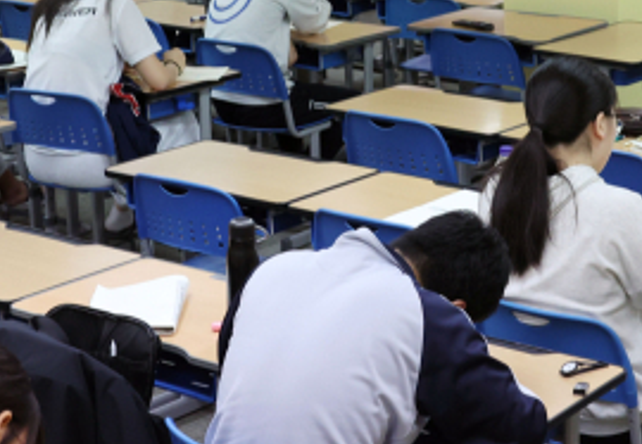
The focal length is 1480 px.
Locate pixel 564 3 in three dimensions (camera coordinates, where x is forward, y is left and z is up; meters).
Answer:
(6.62, -1.10, 0.99)

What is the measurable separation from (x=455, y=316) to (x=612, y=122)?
37.2 inches

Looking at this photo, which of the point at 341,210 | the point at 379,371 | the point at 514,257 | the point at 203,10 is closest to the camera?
the point at 379,371

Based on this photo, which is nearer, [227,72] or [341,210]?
[341,210]

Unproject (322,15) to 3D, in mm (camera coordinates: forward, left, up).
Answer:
(6329, -5, 882)

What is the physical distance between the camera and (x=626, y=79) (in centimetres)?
564

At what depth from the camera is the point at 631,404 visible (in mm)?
3087

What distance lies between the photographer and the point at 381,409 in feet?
8.21

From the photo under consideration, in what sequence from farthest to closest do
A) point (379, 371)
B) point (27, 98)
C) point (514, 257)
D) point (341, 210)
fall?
point (27, 98), point (341, 210), point (514, 257), point (379, 371)

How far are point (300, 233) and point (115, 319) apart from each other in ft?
9.86

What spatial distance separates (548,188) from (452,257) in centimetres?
57

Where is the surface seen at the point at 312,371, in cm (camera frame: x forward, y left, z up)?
(247, 1, -25)

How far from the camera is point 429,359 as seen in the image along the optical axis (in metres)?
2.57

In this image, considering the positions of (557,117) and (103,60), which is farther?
(103,60)

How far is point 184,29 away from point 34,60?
4.92 feet

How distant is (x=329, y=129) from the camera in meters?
6.57

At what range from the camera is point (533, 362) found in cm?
306

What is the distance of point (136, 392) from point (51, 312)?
38 cm

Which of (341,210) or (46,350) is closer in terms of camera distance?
(46,350)

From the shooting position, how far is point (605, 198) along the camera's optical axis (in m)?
3.12

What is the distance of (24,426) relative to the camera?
2.20 m

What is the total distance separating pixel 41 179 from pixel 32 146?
0.12 metres

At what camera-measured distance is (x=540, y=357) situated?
3081 mm
